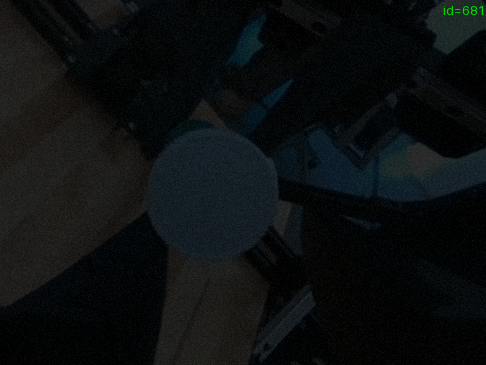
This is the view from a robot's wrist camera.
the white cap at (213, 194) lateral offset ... Left: 0.7cm
